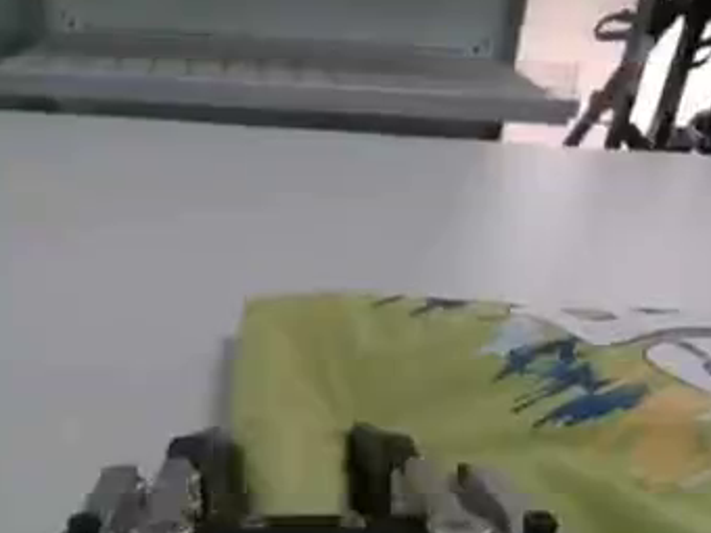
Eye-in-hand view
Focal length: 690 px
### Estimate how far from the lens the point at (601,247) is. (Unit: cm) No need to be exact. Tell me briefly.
Seen from the camera, the point at (601,247) lies at a depth of 43 cm.

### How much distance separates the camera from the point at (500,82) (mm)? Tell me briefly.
From where the picture was taken, the point at (500,82) is about 1207 mm away.

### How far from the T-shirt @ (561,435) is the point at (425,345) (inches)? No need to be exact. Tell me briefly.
A straight line from the point at (425,345) to the T-shirt @ (561,435) would be 2 in long.

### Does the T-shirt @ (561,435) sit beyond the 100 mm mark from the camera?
yes

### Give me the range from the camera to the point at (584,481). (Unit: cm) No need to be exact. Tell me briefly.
The range from the camera to the point at (584,481) is 19 cm.

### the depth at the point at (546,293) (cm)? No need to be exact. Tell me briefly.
Relative to the camera, the point at (546,293) sits at a depth of 37 cm.

